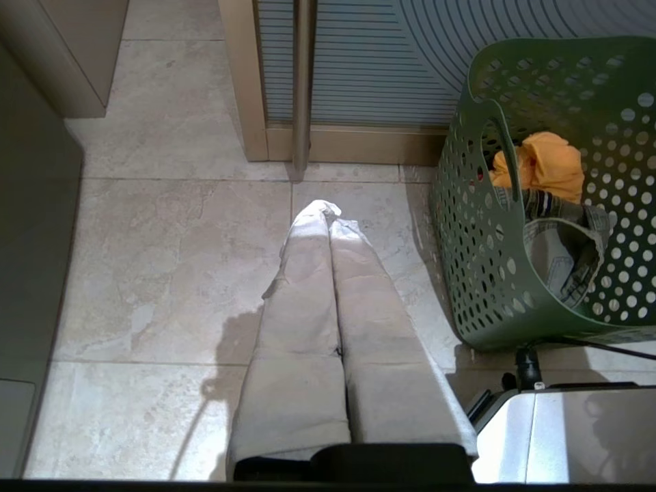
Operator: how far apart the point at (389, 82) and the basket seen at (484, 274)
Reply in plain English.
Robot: distance from the point at (389, 82) to the basket seen at (484, 274) is roughly 30.4 centimetres
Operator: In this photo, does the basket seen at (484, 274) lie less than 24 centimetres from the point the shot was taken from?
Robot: no
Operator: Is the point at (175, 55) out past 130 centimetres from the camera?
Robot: no
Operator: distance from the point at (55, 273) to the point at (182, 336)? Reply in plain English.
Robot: In the real scene, the point at (55, 273) and the point at (182, 336) are separated by 23.7 centimetres, point to point.
